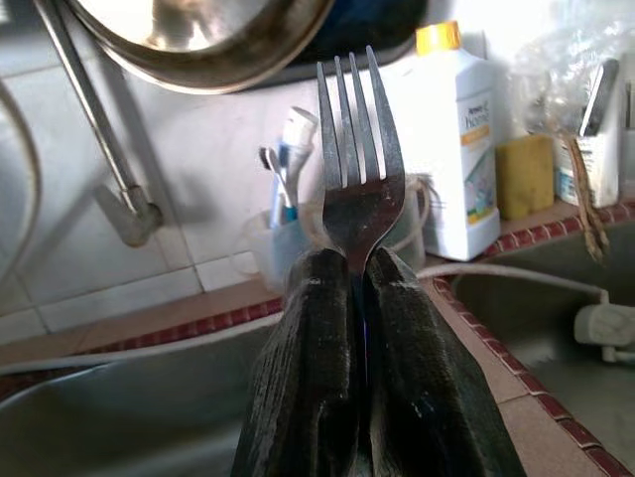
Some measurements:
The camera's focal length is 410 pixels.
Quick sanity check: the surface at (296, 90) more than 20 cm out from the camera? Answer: yes
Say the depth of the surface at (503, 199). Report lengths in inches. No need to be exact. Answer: about 19 in
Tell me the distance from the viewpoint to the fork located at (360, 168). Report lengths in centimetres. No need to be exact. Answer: about 11 cm
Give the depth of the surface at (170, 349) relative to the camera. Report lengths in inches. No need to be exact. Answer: about 16 in
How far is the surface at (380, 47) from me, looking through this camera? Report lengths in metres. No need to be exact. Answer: about 0.39 m
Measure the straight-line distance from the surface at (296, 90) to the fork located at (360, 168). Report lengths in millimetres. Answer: about 349 mm
